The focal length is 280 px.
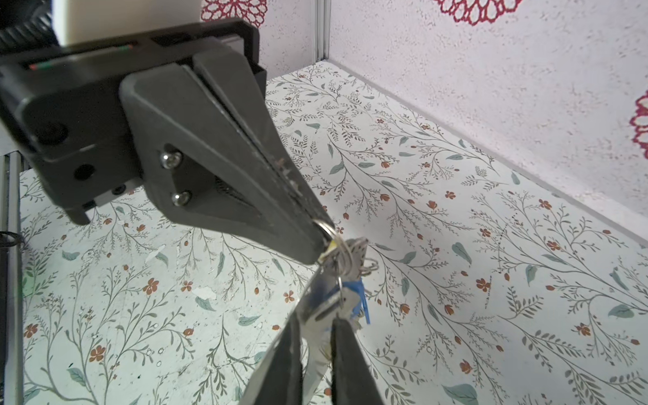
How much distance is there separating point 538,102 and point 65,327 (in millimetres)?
738

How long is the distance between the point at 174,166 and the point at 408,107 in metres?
0.600

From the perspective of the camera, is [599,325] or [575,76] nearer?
[599,325]

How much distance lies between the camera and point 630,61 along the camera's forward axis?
0.358m

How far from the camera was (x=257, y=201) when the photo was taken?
0.092 m

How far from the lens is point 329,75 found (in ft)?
2.299

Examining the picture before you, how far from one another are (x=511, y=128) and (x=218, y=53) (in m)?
0.573

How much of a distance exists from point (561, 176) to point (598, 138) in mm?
79

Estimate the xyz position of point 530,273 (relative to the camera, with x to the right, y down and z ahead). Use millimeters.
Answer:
(272, 86, 375)

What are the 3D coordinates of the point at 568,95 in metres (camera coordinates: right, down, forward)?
(0.383, -0.158, 0.424)

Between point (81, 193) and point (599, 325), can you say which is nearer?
point (81, 193)

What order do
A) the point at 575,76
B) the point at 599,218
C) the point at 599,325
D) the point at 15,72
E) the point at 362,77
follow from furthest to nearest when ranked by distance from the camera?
the point at 362,77
the point at 599,218
the point at 575,76
the point at 599,325
the point at 15,72

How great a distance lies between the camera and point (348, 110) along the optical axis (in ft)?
1.977

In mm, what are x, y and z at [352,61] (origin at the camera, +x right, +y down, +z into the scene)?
(78, -368, 736)

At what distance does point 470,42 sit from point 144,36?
0.564 meters

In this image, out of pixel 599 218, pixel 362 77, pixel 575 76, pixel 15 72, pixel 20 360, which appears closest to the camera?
pixel 15 72

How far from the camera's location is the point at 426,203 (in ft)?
1.461

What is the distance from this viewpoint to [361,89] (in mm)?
659

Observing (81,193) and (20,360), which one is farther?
(20,360)

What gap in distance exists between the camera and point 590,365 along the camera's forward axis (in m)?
0.314

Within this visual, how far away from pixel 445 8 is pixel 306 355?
60.4cm

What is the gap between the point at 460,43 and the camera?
0.504 metres

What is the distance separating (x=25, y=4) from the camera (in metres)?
0.107
